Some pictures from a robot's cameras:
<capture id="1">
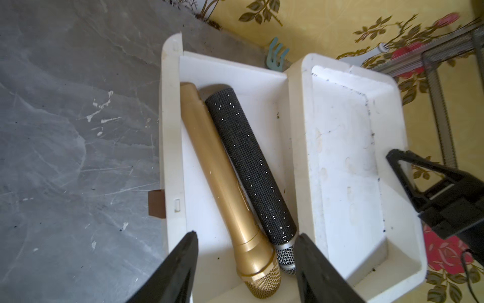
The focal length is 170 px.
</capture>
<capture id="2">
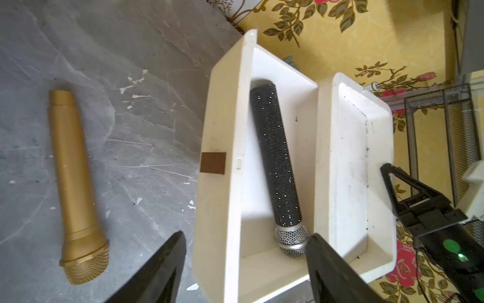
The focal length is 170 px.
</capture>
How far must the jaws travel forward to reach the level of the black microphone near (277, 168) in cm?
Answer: approx. 13.2 cm
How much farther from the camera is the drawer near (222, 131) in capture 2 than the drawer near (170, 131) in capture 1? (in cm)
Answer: 4.0 cm
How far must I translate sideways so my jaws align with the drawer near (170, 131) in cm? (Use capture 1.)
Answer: 5.6 cm to the left
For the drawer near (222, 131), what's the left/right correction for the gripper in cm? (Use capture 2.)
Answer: 2.1 cm to the left
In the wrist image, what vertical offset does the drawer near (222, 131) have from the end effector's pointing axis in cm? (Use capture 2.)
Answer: 2.4 cm up
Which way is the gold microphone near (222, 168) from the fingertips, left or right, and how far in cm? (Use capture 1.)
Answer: 2.2 cm to the left
